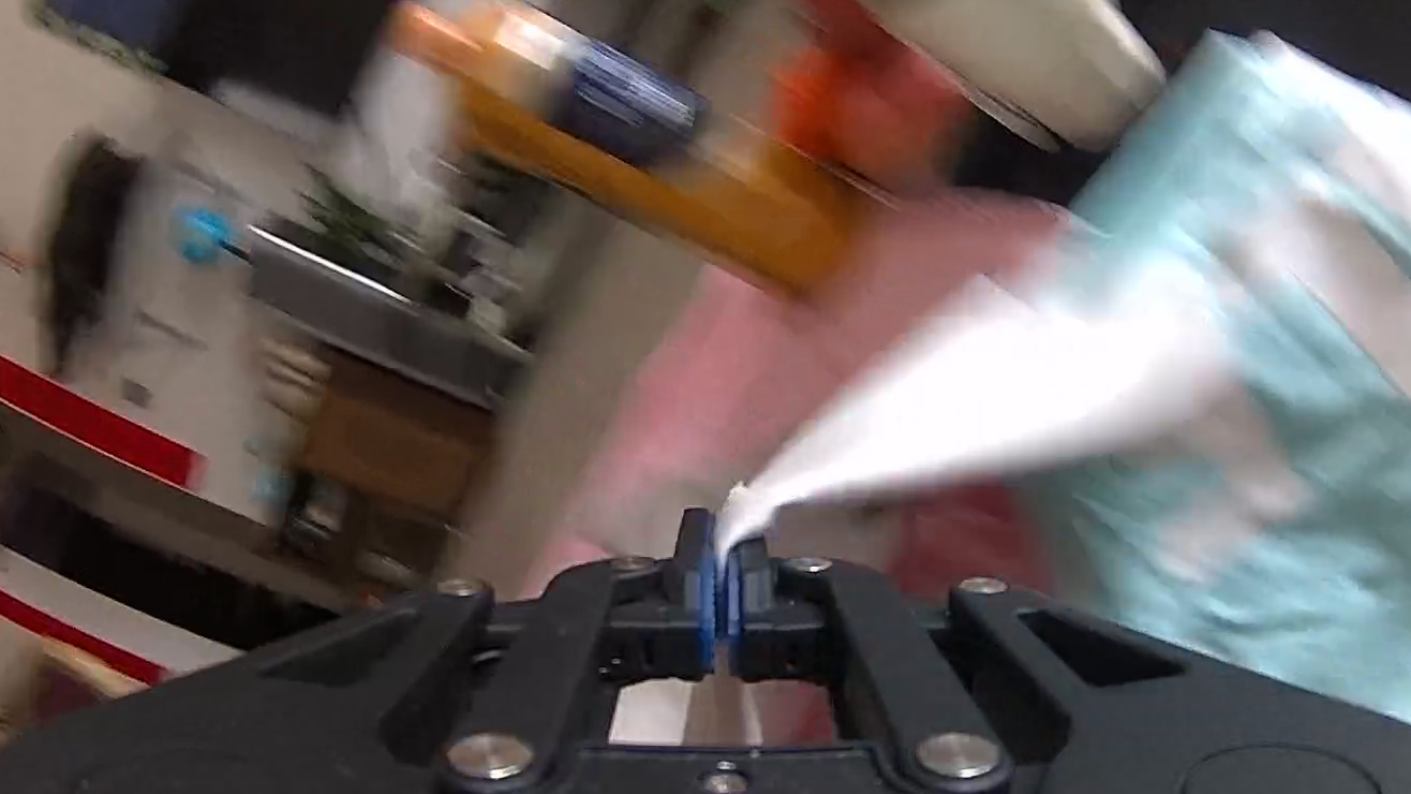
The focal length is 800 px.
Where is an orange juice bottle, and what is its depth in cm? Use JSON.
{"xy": [560, 106], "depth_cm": 38.8}
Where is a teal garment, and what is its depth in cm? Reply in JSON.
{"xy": [1376, 546], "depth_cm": 14.9}
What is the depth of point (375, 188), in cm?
220.3
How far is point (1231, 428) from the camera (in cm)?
19.4
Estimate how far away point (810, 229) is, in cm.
45.4
